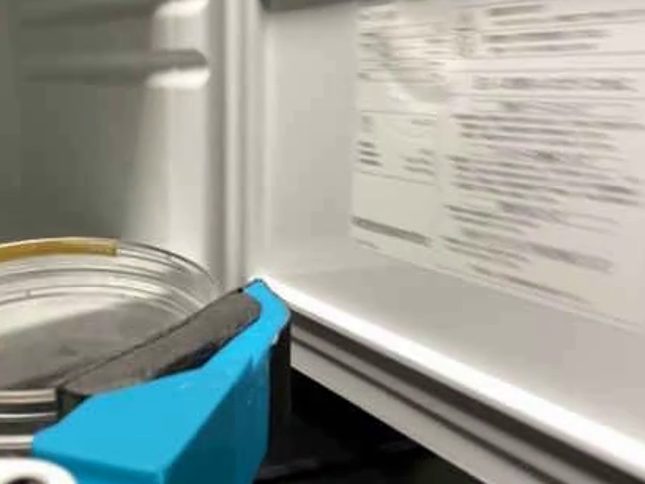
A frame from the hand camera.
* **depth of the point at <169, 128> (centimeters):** 47.7
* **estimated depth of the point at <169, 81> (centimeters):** 46.6
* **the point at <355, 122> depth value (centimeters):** 35.4
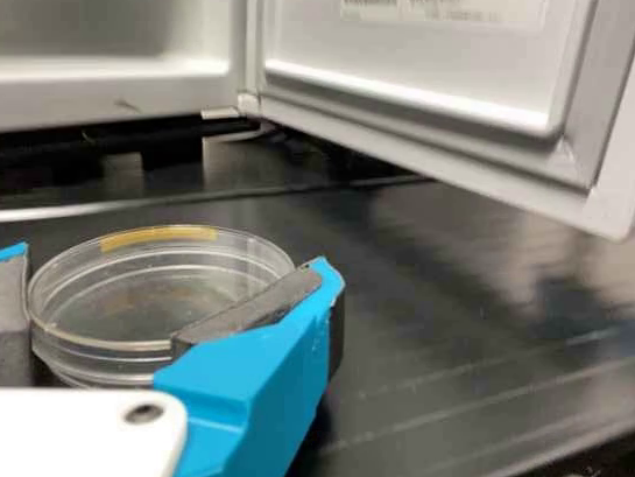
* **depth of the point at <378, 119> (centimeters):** 35.0
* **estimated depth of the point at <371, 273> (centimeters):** 27.8
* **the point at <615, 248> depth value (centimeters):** 33.0
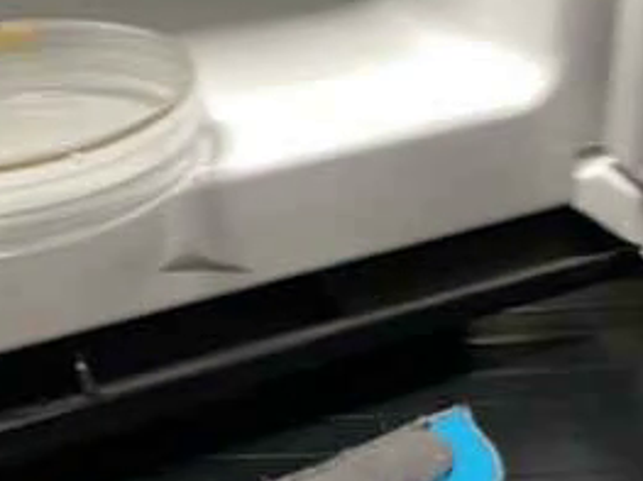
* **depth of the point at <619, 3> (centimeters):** 29.3
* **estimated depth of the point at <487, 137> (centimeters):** 30.3
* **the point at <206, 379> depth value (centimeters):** 28.8
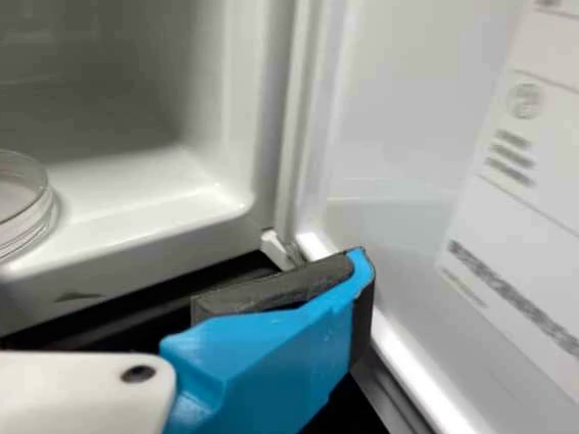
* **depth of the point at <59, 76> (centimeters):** 42.0
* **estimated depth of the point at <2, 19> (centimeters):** 38.7
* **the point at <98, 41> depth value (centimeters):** 41.9
